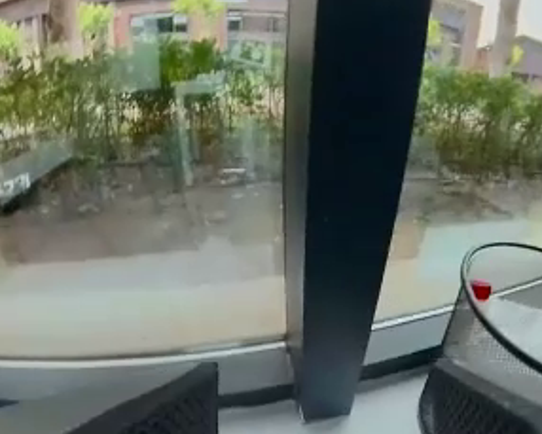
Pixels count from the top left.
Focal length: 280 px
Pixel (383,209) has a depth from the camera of 19.1 centimetres.
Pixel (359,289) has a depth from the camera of 22.3 centimetres.
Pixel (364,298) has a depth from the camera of 22.8 centimetres.
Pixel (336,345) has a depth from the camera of 25.3 centimetres.
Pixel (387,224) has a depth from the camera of 19.6 centimetres.
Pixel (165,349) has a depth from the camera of 36.2 centimetres.
